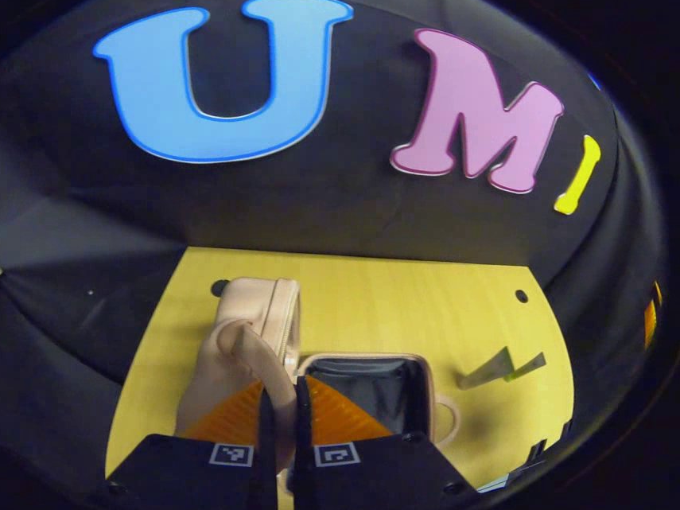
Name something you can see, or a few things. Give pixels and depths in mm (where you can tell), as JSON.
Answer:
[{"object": "small pale-pink hard-shell suitcase", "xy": [255, 321]}, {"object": "light wooden tabletop", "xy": [398, 305], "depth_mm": 574}]

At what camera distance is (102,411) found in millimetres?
322

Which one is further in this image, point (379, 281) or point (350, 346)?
point (379, 281)

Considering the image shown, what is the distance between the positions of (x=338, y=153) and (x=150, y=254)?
1.784 feet

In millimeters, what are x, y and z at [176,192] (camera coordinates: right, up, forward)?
(-293, 136, 382)

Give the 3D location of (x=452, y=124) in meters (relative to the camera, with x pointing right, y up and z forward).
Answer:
(0.172, 0.205, 0.292)

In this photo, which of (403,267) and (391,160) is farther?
(403,267)

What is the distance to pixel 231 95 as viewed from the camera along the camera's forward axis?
0.745 feet

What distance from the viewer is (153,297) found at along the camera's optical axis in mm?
567

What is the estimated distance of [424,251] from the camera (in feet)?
2.032

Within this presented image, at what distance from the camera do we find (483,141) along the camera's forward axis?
31.0cm

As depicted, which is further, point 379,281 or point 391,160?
point 379,281

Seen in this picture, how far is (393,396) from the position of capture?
386 mm

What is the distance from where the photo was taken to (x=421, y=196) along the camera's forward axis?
0.444 meters

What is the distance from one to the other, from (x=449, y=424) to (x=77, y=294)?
886 millimetres

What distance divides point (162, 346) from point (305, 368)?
0.298m

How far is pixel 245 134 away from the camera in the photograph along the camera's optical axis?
0.942 ft

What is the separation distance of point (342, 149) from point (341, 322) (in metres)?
0.376
